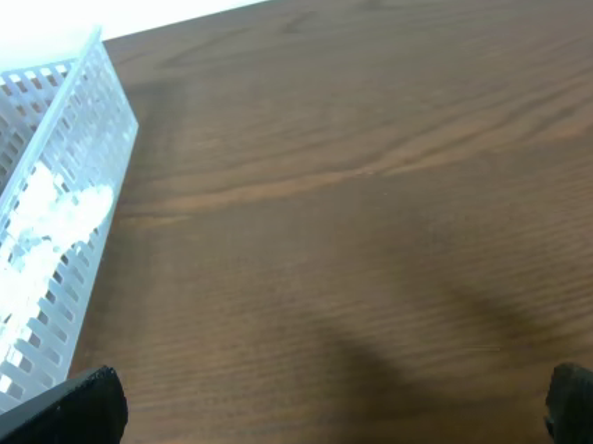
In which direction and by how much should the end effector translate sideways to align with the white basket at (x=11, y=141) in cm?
27.8 cm to the left
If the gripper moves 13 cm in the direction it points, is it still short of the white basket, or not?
yes
